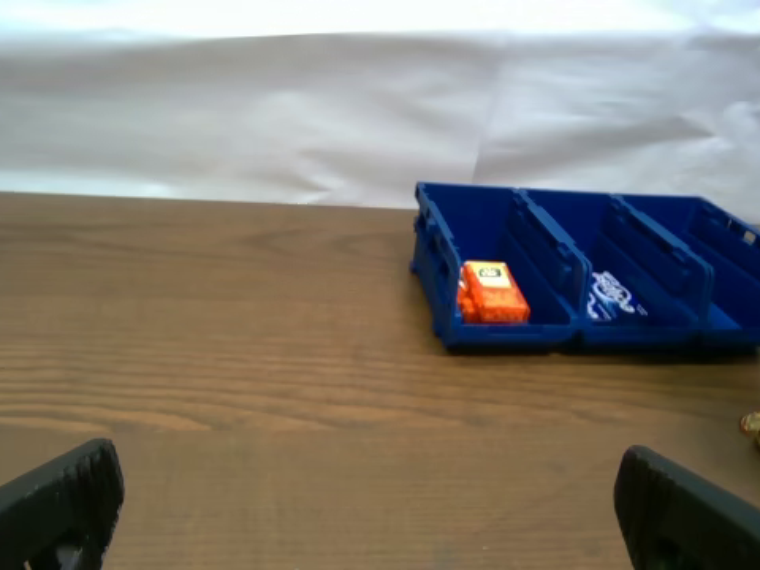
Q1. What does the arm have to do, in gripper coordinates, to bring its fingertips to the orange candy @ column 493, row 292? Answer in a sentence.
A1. Measured from the fingertips in the gripper's frame, the orange candy @ column 493, row 292 lies 3.3 inches to the right, 4.1 inches down and 11.2 inches forward.

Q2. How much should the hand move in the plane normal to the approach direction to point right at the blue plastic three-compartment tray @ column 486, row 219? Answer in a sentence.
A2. Go 3.9 inches to the right and 3.6 inches down.

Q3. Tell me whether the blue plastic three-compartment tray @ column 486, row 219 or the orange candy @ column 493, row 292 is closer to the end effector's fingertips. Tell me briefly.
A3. closer: the orange candy

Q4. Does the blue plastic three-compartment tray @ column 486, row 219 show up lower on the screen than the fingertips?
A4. No.

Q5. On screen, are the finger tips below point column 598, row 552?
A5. No.

